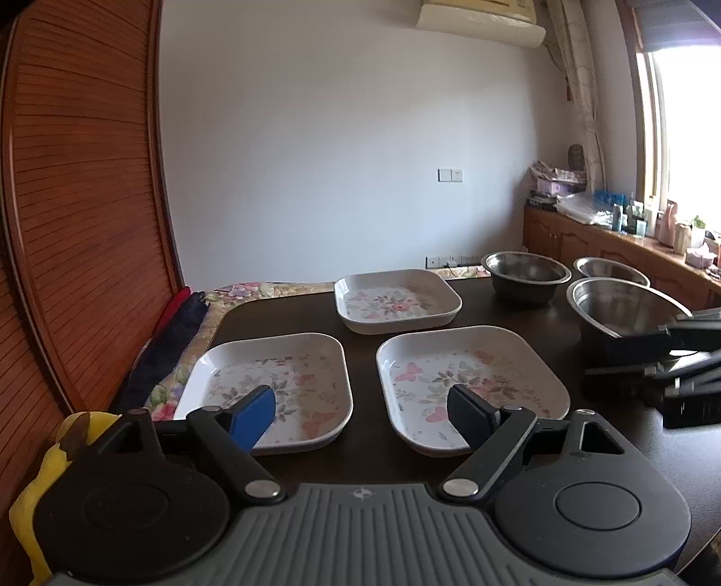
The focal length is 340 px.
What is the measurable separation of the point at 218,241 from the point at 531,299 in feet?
6.87

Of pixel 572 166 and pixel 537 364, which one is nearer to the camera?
pixel 537 364

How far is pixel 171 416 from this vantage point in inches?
25.34

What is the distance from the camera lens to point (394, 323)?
356 mm

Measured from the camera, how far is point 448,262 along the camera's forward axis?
2.26 meters

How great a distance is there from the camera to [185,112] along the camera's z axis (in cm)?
165.5

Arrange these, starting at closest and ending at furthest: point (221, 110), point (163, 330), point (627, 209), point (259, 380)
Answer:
point (259, 380)
point (163, 330)
point (627, 209)
point (221, 110)

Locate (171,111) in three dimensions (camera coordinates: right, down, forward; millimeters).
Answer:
(-1255, -1317, 1633)

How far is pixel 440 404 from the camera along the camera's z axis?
266 mm

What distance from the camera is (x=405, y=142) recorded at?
1.90m

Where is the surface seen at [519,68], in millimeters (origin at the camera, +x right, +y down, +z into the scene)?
(1074, -1692, 1678)

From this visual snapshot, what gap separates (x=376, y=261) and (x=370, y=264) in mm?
46

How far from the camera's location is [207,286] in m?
2.18

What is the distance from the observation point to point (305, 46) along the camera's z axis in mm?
1568

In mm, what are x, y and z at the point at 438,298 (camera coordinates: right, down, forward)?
(96, -19, 429)

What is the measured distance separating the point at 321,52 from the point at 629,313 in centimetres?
213.8

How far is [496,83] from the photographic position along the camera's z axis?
5.690ft

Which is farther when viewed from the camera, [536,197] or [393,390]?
[536,197]

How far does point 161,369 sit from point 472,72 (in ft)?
7.63

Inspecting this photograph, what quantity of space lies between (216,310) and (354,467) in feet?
3.62

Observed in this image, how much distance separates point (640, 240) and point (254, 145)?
2249 mm

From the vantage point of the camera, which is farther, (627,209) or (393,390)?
(627,209)

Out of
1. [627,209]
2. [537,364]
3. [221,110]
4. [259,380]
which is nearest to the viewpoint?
[537,364]
